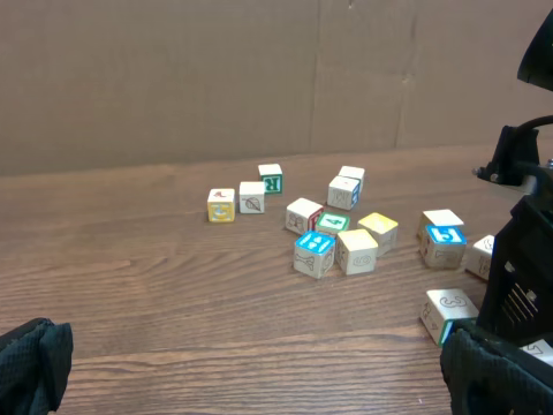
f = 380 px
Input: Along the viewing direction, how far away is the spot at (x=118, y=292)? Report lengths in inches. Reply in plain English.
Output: The z-distance from the camera to the spot at (x=118, y=292) is 13.5 inches.
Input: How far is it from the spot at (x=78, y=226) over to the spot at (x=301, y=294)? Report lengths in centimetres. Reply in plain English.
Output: The spot at (x=301, y=294) lies at a distance from the spot at (x=78, y=226) of about 28.8 centimetres.
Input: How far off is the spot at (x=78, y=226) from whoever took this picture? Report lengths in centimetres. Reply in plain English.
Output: The range from the camera to the spot at (x=78, y=226) is 44.1 centimetres.
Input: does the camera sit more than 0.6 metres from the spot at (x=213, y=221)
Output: Nope
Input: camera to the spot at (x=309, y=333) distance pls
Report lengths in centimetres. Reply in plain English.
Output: The spot at (x=309, y=333) appears at a camera distance of 30.9 centimetres.
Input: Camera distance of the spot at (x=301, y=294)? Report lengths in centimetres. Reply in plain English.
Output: From where the picture was taken, the spot at (x=301, y=294) is about 34.8 centimetres away.
